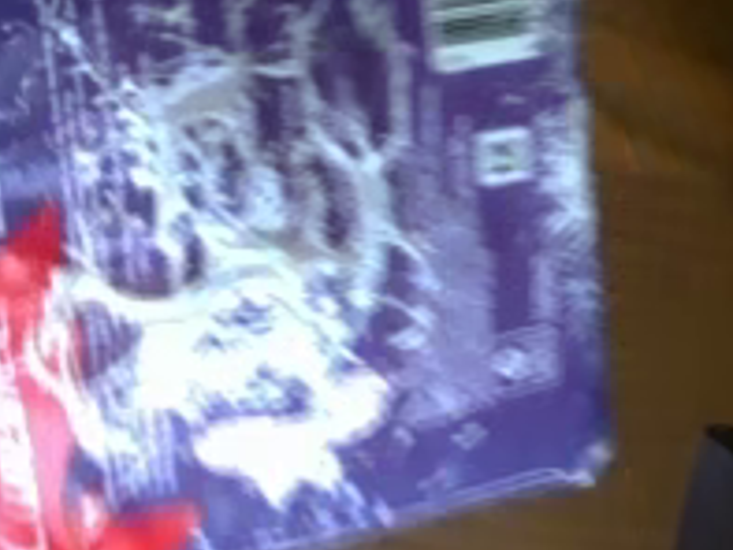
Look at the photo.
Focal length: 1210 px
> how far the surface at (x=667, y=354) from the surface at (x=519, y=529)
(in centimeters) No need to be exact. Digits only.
5
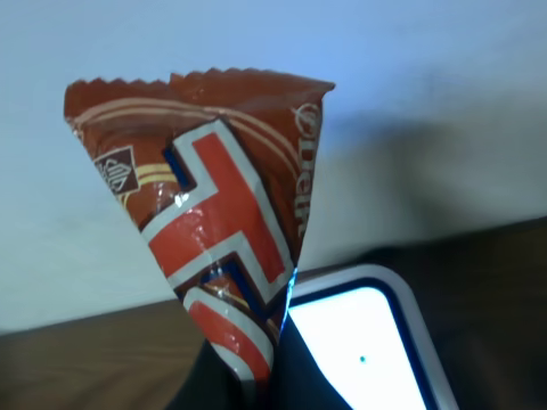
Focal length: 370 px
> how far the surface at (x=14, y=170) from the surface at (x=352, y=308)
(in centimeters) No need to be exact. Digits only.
22
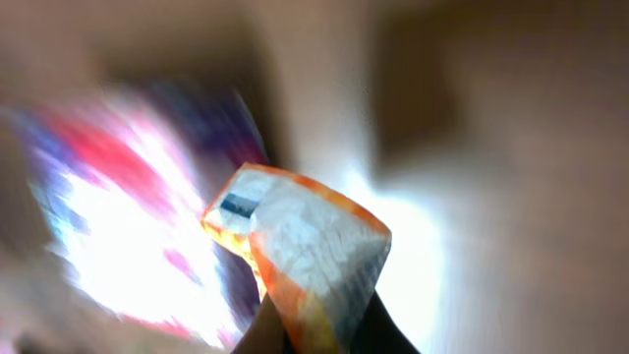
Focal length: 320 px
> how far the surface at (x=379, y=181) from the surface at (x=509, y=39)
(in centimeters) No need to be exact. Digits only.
8
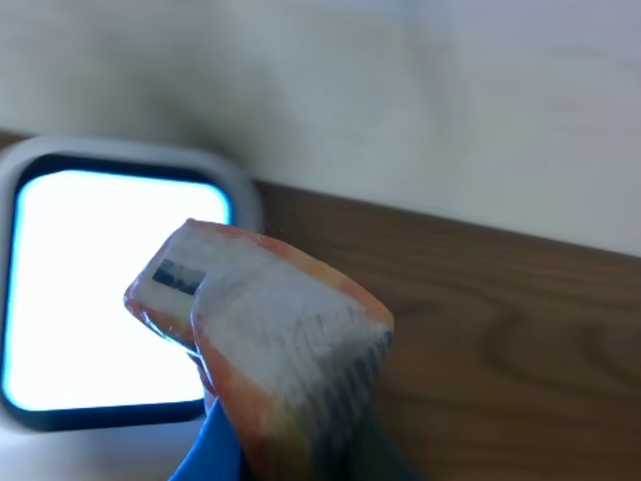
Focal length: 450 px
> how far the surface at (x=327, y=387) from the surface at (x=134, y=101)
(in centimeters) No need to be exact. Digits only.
18
